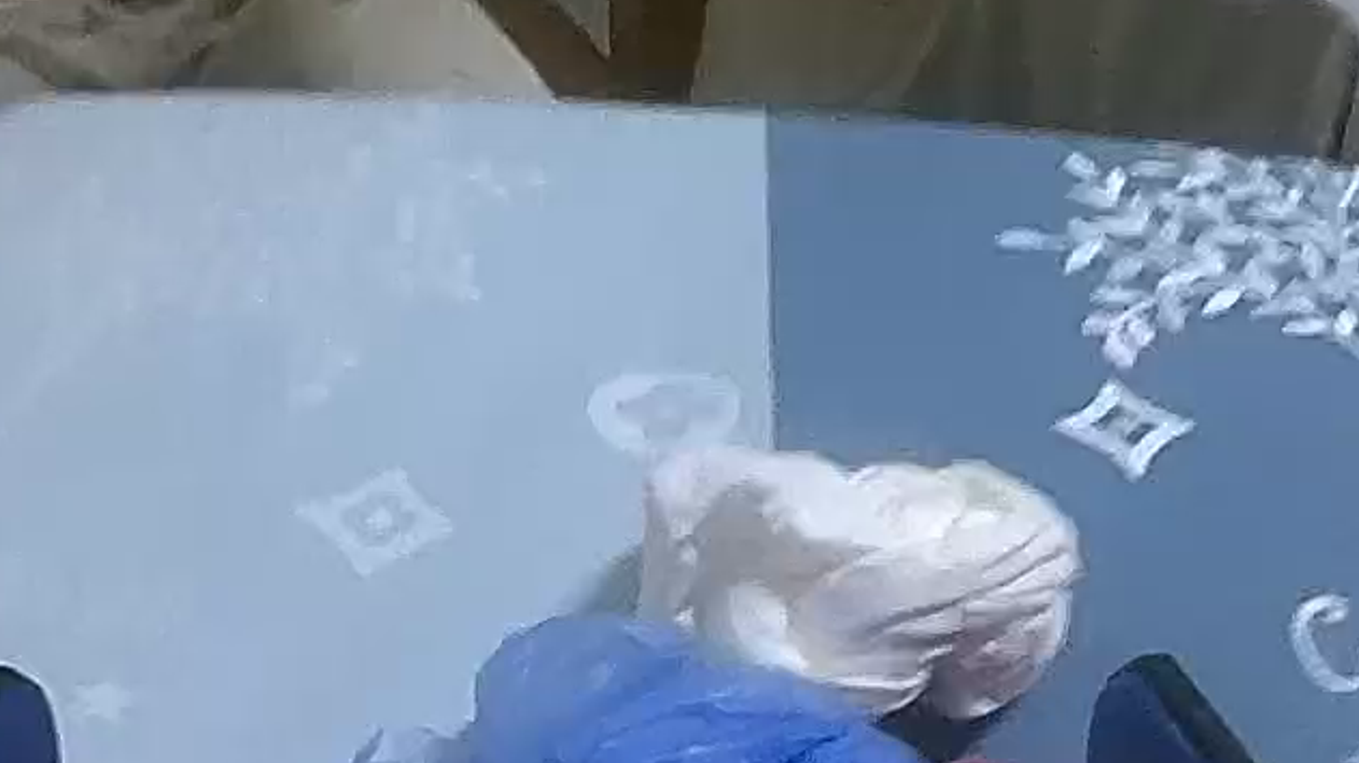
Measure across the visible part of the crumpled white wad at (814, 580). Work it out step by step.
Real size ≈ 7.2 cm
Opposite edges: (640, 567), (1074, 600)
Apparent size = √((1074 - 640)² + (600 - 567)²) = 435 px
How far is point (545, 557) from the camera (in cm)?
25.2
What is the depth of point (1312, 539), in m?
0.247
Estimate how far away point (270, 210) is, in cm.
36.7
